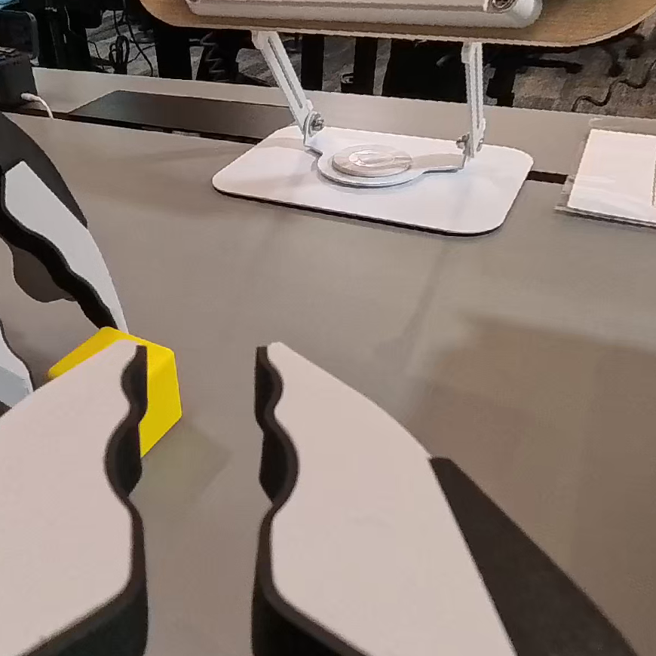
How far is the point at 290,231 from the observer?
1.464ft

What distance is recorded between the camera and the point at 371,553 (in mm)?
79

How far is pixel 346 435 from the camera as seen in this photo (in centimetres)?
10.2

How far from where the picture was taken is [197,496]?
0.243m

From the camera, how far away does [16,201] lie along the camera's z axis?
0.250 meters

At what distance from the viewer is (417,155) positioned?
55.4 cm

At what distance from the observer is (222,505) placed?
24.0 centimetres

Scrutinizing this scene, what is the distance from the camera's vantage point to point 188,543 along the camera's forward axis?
0.735 feet

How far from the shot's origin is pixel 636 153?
1.868 feet
